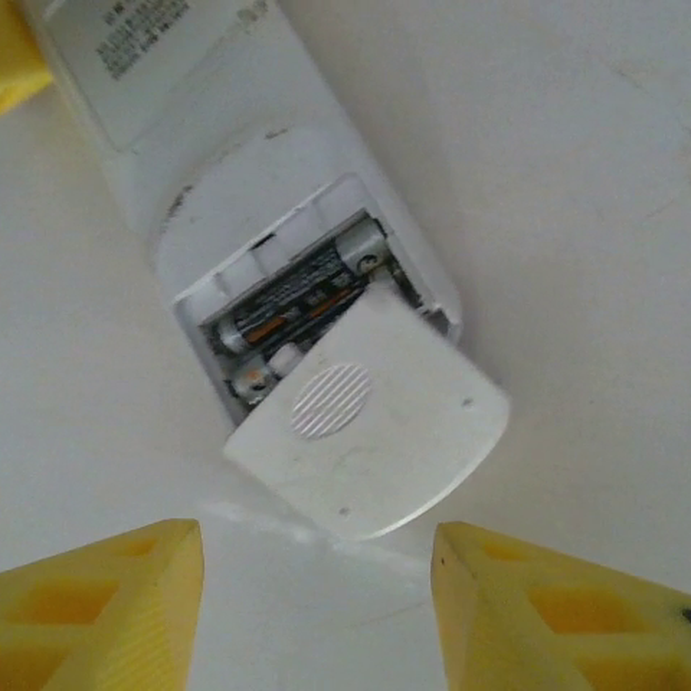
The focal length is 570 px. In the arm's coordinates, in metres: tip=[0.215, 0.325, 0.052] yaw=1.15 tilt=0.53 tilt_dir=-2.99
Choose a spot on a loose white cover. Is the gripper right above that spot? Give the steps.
Loose white cover: pixel (377, 425)
Going straight down, the gripper lands at: (342, 517)
Gap right in the image ≈ 0.007 m
Gap up in the image ≈ 0.018 m
Image right, in the arm's axes = (cos(yaw), sin(yaw)) = (cos(1.15), sin(1.15)) = (0.408, 0.913)
Image up, in the arm's axes = (-sin(yaw), cos(yaw)) = (-0.913, 0.408)
Move = gap right × image right + gap up × image up = 0.007 × (0.408, 0.913) + 0.018 × (-0.913, 0.408) = (-0.014, 0.014) m
Target = tip + move = (0.215, 0.325) + (-0.014, 0.014) = (0.201, 0.339) m
Distance to move = √((-0.014)² + 0.014²) = 0.01980 m
Lined up (within 0.02 m)? 0.01980 < 0.02, so yes
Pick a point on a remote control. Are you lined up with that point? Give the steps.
Remote control: pixel (269, 159)
Going straight down, the gripper lands at: (342, 517)
Gap right in the image ≈ -0.015 m
Gap up in the image ≈ 0.071 m
Image right, in the arm's axes = (cos(yaw), sin(yaw)) = (cos(1.15), sin(1.15)) = (0.408, 0.913)
Image up, in the arm's axes = (-sin(yaw), cos(yaw)) = (-0.913, 0.408)
Move = gap right × image right + gap up × image up = -0.015 × (0.408, 0.913) + 0.071 × (-0.913, 0.408) = (-0.071, 0.015) m
Target = tip + move = (0.215, 0.325) + (-0.071, 0.015) = (0.144, 0.340) m
Distance to move = √((-0.071)² + 0.015²) = 0.073 m
Lined up (within 0.02 m)? 0.073 ≥ 0.02, so no
